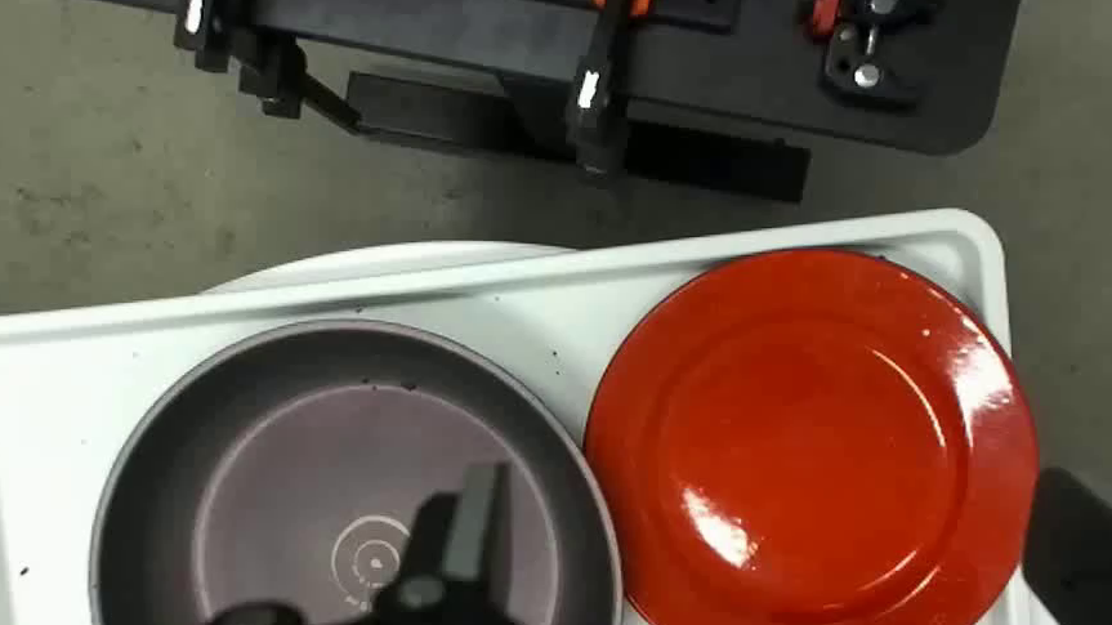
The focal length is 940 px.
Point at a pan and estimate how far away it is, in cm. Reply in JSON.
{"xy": [336, 416], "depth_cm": 57.8}
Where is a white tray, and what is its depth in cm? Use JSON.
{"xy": [50, 378], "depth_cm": 60.4}
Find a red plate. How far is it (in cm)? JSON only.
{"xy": [812, 445], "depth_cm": 54.8}
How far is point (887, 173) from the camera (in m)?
1.233
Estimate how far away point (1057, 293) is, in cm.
123.4
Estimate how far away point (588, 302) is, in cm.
56.6
